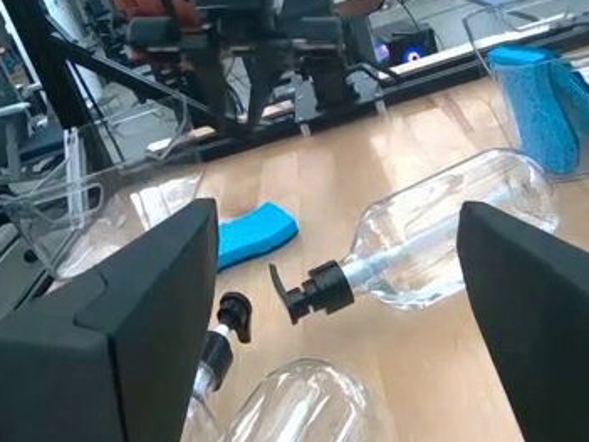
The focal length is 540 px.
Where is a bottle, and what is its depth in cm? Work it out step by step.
Pixel: (400, 268)
Opposite edges: (289, 311), (547, 182)
Apparent size = sqrt((547 - 289)^2 + (311 - 182)^2) = 288 px
Real size: about 19.9 cm
Distance = focal length * real size / apparent size = 540 * 19.9 / 288 = 37.3 cm
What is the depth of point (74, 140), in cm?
80.2
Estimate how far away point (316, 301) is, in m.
0.334
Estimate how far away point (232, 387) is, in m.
0.355
